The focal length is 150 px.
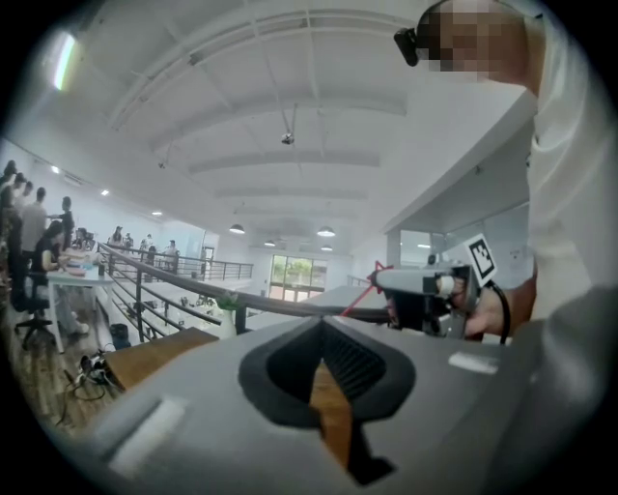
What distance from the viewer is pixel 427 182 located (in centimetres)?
134.3

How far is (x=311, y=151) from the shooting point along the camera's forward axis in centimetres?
300.2

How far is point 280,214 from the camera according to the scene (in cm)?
577.8

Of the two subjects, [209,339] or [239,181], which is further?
[239,181]

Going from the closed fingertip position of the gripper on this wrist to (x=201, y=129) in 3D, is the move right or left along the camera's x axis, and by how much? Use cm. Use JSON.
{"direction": "left", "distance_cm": 222.3}

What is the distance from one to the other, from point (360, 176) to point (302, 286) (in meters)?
5.60

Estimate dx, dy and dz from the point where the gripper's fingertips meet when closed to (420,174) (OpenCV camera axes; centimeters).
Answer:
(133.9, -94.2, 136.5)

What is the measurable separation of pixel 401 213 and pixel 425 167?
874mm

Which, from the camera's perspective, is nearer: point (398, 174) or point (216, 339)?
point (216, 339)

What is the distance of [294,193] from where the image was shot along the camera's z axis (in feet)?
15.14

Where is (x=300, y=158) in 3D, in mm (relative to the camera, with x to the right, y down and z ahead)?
(-298, -2130, 3234)

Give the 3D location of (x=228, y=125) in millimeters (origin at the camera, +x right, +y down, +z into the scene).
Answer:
(-1693, -2406, 2172)

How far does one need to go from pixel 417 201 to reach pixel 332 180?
273.0cm

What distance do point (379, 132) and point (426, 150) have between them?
4.445 feet

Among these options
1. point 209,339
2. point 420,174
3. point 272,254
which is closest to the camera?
point 209,339

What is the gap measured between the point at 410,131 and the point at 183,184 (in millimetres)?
5901

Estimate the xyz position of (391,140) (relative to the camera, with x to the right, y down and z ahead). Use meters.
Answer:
(1.554, -2.075, 2.311)

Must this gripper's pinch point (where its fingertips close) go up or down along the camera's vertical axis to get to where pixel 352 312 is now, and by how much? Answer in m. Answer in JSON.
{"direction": "down", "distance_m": 0.341}

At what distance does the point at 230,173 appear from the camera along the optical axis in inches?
151.01

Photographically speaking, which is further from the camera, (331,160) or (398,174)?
(331,160)

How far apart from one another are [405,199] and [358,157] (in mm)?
1747

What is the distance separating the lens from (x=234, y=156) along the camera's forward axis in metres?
3.18

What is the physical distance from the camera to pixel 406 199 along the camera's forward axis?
6.237 ft

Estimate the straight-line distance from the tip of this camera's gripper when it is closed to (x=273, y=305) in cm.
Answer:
81.9

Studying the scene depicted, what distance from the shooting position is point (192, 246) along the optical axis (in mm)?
5592

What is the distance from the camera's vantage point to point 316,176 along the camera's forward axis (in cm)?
386.5

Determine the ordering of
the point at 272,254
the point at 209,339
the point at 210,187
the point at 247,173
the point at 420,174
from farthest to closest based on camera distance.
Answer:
the point at 272,254 → the point at 210,187 → the point at 247,173 → the point at 420,174 → the point at 209,339
